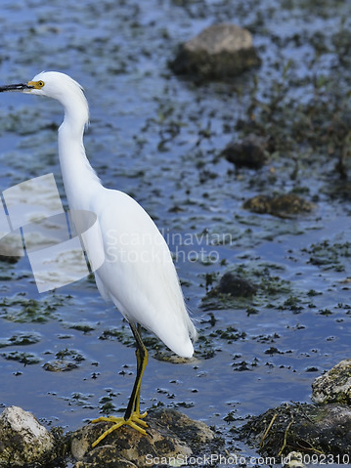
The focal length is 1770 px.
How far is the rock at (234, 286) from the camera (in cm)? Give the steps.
Endpoints: (219, 280), (255, 294)
Real span ≈ 34.5 cm
Span in pixels = sqrt((255 - 219)^2 + (294 - 280)^2) = 39 px
Depth = focal length * real span / span in pixels = 1770 * 34.5 / 39 = 1565.8 cm
